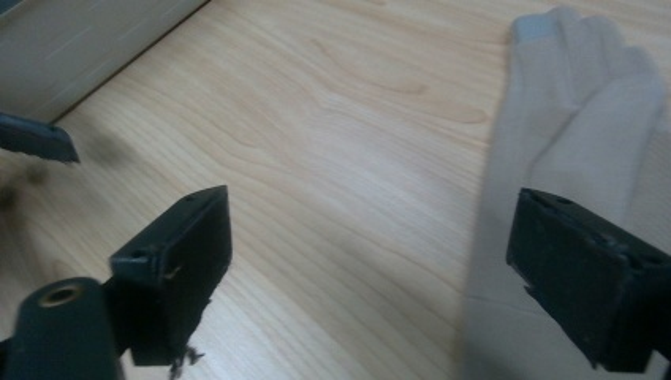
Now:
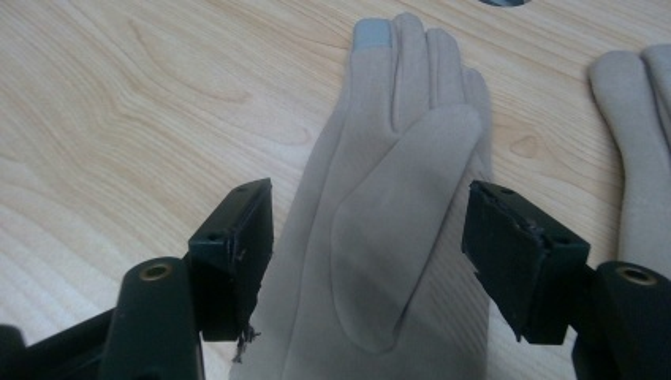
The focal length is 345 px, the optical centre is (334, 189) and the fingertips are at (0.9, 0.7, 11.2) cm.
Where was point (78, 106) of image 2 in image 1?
[289, 105]
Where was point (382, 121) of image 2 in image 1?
[559, 95]
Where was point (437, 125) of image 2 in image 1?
[617, 94]
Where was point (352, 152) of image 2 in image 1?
[534, 124]
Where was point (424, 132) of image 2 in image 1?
[605, 100]
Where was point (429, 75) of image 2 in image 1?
[597, 54]
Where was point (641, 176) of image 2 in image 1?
out of view
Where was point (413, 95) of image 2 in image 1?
[586, 72]
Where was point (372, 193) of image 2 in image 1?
[565, 153]
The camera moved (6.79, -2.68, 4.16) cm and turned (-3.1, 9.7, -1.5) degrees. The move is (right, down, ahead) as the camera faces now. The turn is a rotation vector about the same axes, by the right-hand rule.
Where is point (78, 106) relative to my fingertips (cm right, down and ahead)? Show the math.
Match in image 1: (289, 105)
Lens distortion: small
With the camera's turn undone = (289, 105) rotated by (3.1, -9.7, 1.5) degrees = (229, 79)
Disparity in x = 229 − 78 = 151 px
Pixels from centre = 229 − 334 = -105 px
Depth = (focal length × move right − pixels from centre × move ahead) ÷ disparity = (345 × 6.79 − (-105) × 4.16) ÷ 151 = (2342.55 − (-436.8)) ÷ 151 = 2779.35 ÷ 151 = 18.4 cm
Right of the camera ≈ -13.8 cm
Down from the camera ≈ -4.5 cm
From the fingertips = (right, down, depth) − fingertips = (-13.8, -4.5, 18.4) − (0.9, 0.7, 11.2) = (-14.7, -5.2, 7.2) cm
If I closed now, would that point be between the fingertips? no
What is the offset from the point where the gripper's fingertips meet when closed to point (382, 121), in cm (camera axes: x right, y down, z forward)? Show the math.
Match in image 1: (559, 95)
Lens distortion: small
With the camera's turn undone = (559, 95) rotated by (3.1, -9.7, 1.5) degrees = (488, 89)
Disparity in x = 488 − 382 = 106 px
Pixels from centre = 488 − 334 = 154 px
Depth = (focal length × move right − pixels from centre × move ahead) ÷ disparity = (345 × 6.79 − 154 × 4.16) ÷ 106 = (2342.55 − 640.64) ÷ 106 = 1701.91 ÷ 106 = 16.1 cm
Right of the camera = (x − centre x) × depth ÷ focal length = (382 − 334) × 16.1 ÷ 345 = 2.2 cm
Down from the camera = (y − centre y) × depth ÷ focal length = (121 − 189) × 16.1 ÷ 345 = -3.2 cm
From the fingertips = (right, down, depth) − fingertips = (2.2, -3.2, 16.1) − (0.9, 0.7, 11.2) = (1.3, -3.9, 4.9) cm
If I closed now, would that point be between the fingertips? no
